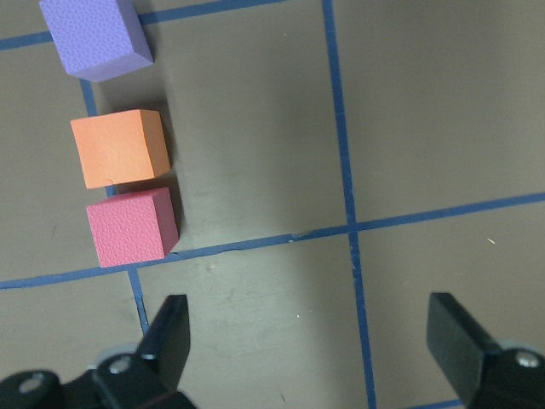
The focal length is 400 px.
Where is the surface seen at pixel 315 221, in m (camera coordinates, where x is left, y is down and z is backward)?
(-0.038, 0.019, -0.421)

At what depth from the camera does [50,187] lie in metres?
0.406

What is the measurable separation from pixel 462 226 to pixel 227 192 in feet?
0.828

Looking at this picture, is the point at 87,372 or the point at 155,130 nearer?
the point at 87,372

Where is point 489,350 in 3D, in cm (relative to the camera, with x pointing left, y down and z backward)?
(-5.6, 4.0, -10.7)

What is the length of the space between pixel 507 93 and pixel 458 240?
0.518ft

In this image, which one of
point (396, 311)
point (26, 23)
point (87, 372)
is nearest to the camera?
point (87, 372)

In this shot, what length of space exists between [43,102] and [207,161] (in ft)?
0.552

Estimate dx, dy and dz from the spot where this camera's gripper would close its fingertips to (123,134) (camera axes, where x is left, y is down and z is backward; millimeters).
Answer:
(146, -98, -184)

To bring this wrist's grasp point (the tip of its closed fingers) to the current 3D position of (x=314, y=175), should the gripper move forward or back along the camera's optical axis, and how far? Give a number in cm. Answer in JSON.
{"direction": "forward", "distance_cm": 25.1}

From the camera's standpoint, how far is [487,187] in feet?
1.369

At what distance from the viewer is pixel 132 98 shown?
1.282 ft

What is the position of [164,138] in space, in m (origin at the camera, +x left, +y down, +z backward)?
(0.115, -0.065, -0.400)

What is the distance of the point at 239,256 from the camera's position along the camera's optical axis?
1.401 feet

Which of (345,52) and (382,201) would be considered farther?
(382,201)

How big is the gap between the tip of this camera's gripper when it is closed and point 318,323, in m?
0.304

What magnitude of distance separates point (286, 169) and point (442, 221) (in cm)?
17.6

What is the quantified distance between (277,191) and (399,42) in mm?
188

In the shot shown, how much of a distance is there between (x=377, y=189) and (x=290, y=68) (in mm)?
151

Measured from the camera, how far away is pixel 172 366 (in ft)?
0.395

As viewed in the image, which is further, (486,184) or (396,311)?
(396,311)

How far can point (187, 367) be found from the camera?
1.489 feet

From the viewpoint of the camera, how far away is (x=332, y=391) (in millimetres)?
465

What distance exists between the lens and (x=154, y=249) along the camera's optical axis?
0.362 m

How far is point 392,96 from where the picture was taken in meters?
0.395

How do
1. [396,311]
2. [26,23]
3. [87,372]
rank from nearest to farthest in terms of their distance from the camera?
[87,372], [26,23], [396,311]

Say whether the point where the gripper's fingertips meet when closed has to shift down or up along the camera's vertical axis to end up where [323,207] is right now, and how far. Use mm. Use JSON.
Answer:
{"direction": "up", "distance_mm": 34}
